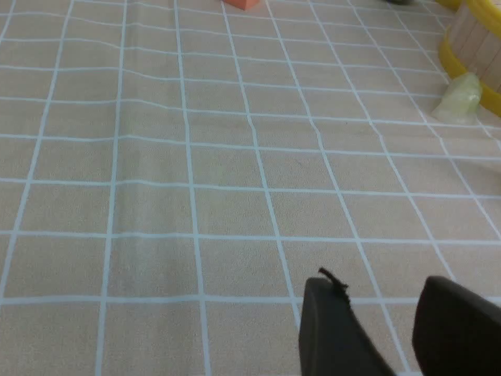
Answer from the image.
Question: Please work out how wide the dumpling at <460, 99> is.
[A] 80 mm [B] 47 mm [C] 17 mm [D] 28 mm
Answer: D

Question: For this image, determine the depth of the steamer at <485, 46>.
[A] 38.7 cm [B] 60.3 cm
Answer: A

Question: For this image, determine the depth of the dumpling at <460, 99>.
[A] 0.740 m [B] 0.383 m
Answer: B

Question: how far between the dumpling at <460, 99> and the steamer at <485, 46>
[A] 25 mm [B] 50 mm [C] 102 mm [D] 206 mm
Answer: B

